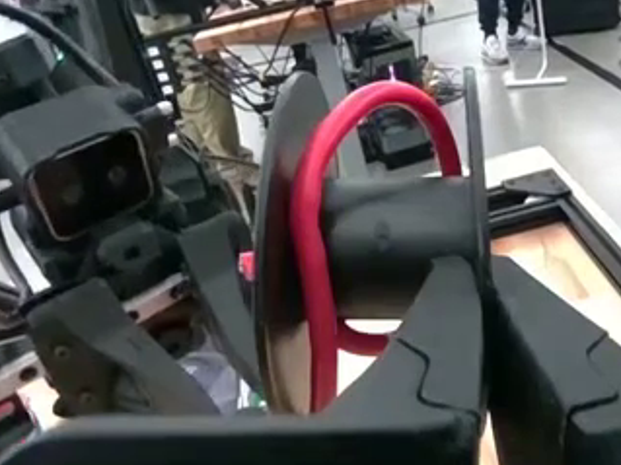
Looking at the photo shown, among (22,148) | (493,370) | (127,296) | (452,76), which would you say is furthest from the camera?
(452,76)

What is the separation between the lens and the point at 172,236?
0.936ft

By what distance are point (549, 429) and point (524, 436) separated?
1.1cm

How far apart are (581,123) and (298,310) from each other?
290.3 centimetres

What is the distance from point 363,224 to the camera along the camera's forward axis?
0.116 meters

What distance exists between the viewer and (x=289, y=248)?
4.56 inches

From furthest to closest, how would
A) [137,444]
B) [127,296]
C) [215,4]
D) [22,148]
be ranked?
[215,4], [127,296], [22,148], [137,444]

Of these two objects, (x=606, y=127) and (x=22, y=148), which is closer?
(x=22, y=148)

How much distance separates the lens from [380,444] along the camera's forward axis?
35 mm

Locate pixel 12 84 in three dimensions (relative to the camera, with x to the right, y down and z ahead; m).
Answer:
(-0.124, -0.063, 0.283)

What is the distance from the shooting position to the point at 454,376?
6.4 centimetres

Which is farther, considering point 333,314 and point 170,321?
point 170,321

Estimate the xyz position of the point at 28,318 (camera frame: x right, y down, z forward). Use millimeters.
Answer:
(-100, 30, 248)

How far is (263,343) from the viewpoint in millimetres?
109

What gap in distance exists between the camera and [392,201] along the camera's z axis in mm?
117

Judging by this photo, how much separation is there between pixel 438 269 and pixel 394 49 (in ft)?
8.773

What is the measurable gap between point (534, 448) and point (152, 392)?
0.594 ft

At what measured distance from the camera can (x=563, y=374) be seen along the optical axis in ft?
0.206

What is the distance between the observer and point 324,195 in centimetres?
12.2

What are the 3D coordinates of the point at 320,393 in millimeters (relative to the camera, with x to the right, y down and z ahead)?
(2, 30, 122)

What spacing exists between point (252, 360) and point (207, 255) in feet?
0.183

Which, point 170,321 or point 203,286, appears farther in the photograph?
point 170,321

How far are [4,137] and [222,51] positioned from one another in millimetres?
1920
